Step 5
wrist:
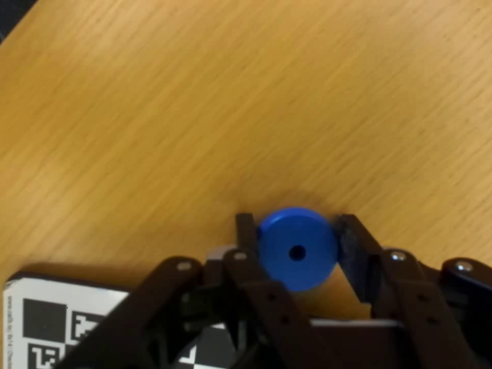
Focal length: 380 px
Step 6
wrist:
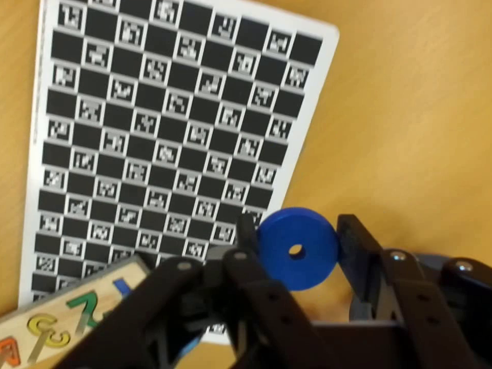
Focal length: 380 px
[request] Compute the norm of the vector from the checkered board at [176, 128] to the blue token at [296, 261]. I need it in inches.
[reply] 6.2
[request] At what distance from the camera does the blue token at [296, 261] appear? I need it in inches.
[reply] 6.6
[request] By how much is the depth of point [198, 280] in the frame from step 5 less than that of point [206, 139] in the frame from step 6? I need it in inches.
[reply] 6.8
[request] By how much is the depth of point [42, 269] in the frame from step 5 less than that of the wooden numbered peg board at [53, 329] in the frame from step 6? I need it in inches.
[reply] 5.9
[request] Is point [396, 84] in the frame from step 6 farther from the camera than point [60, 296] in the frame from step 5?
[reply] Yes
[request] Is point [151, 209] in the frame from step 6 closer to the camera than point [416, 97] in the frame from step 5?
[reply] No
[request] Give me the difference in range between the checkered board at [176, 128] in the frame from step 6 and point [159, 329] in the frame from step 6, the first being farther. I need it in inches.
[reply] 7.4
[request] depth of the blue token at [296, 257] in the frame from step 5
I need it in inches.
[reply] 6.6
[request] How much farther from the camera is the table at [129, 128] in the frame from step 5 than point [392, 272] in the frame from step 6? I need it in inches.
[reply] 1.6
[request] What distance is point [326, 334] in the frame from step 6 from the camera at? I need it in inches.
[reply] 3.7
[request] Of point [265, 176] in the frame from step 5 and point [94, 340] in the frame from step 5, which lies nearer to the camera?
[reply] point [94, 340] in the frame from step 5
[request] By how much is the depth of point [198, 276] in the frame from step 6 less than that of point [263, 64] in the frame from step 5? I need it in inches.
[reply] 1.5
